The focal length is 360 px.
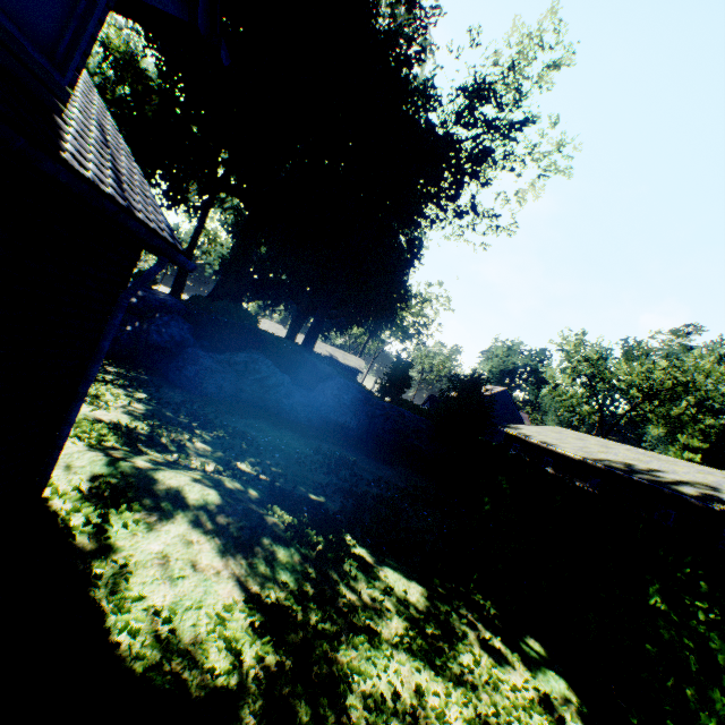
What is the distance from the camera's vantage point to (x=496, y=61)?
61.4ft

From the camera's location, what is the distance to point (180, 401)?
38.1 ft

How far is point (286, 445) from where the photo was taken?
37.7 ft

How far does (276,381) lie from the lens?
15633mm

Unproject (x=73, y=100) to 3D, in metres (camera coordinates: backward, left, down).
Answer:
(-3.73, 2.98, -2.70)

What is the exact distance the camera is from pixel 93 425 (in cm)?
703

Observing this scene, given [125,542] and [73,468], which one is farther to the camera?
[73,468]

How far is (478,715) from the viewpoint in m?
3.88

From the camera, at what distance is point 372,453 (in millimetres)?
15656

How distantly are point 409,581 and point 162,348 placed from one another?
13.0 metres

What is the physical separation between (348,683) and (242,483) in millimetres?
3814

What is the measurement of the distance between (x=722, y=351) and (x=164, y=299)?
3296 inches

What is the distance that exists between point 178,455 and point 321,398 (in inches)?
414

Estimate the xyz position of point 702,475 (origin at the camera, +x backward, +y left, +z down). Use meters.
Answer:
(-20.22, -18.99, 6.29)

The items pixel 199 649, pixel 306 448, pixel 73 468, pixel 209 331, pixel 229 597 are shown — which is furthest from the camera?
pixel 209 331

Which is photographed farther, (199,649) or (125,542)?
(125,542)

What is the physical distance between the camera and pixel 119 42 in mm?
20016

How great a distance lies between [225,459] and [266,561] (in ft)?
13.3

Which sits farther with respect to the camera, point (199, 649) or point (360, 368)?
point (360, 368)

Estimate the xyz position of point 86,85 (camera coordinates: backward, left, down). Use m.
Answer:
(-4.59, 3.49, -3.51)

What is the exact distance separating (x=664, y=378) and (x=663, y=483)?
2988cm

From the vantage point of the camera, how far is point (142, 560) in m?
3.83

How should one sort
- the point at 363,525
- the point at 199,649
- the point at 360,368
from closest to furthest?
the point at 199,649 < the point at 363,525 < the point at 360,368
